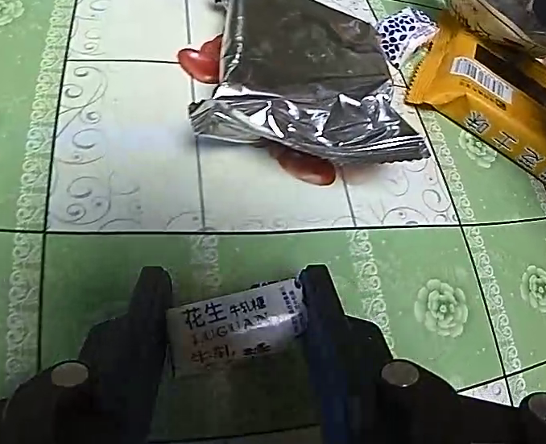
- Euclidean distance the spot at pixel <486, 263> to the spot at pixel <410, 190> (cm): 4
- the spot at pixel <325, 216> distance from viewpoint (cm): 16
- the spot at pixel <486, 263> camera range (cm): 17
